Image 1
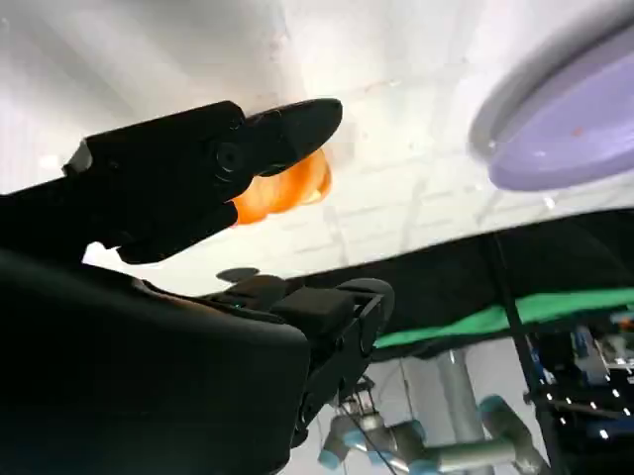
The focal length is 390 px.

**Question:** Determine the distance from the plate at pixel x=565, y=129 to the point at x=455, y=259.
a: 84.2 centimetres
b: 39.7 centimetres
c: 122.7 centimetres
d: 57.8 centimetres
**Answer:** d

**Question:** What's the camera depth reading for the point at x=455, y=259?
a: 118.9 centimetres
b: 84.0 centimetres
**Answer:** b

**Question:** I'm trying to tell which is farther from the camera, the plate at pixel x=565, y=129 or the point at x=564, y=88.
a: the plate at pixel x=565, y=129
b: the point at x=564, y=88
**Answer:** a

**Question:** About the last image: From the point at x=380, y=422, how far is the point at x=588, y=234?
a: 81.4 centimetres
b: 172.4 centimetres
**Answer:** a

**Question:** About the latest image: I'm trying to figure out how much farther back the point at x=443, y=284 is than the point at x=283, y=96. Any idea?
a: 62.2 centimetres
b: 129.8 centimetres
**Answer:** a

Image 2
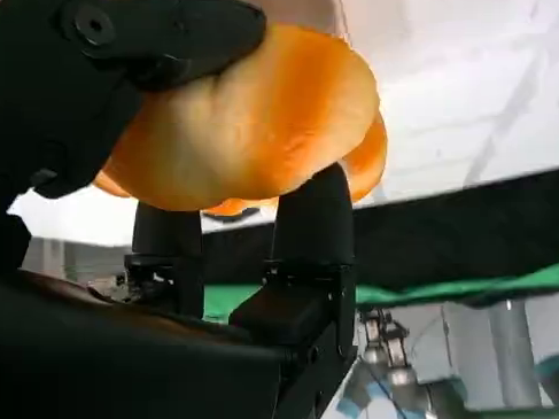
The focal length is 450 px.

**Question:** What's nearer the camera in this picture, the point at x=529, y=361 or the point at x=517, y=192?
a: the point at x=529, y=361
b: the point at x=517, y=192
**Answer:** b

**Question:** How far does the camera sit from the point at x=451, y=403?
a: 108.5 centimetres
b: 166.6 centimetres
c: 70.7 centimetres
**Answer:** a

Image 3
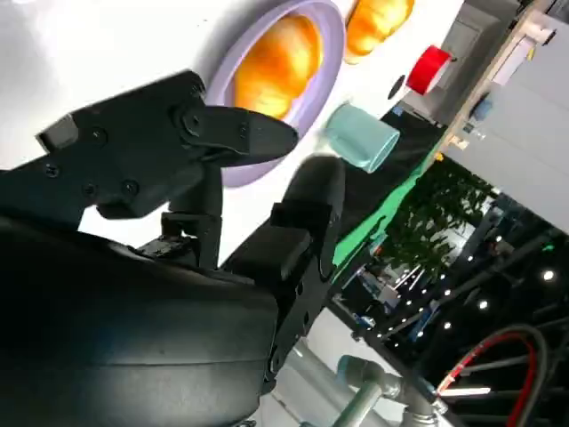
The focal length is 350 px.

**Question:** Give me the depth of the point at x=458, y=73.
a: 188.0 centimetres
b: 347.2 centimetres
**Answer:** a

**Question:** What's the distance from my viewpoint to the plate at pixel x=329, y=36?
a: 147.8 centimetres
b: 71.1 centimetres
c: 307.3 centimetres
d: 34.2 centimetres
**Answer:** d

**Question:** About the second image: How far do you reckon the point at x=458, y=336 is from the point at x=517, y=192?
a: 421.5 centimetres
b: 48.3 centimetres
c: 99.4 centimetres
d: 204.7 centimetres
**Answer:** c

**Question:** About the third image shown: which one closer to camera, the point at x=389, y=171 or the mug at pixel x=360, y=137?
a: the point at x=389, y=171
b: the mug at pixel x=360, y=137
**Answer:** b

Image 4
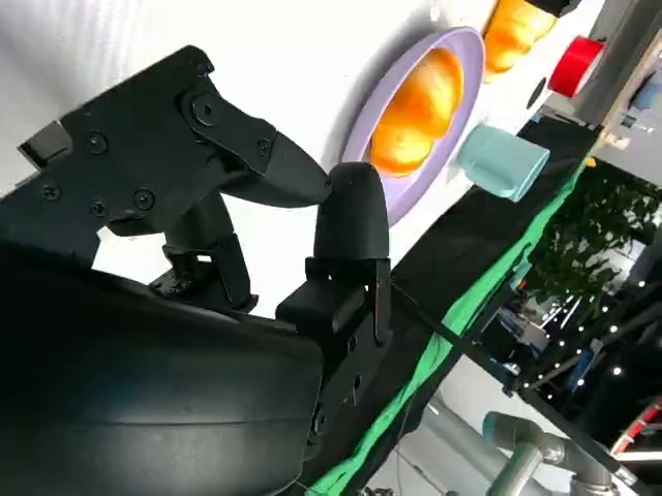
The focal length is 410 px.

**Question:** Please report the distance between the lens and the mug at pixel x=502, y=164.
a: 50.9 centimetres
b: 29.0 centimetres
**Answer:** a

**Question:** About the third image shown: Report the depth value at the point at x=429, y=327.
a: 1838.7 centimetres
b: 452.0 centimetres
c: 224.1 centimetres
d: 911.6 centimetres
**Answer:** b

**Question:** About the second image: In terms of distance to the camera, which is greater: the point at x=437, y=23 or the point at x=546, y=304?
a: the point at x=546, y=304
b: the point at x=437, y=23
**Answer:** a

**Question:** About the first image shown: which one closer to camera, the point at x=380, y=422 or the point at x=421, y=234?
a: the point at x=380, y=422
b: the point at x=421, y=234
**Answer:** b

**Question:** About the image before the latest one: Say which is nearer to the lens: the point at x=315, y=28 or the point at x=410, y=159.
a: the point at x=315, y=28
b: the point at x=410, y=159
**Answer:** a

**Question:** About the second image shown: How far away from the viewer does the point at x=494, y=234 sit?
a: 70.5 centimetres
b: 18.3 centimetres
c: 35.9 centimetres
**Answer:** a

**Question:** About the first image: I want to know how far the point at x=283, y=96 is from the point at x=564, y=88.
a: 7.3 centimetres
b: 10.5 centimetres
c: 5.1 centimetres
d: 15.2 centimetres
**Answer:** d

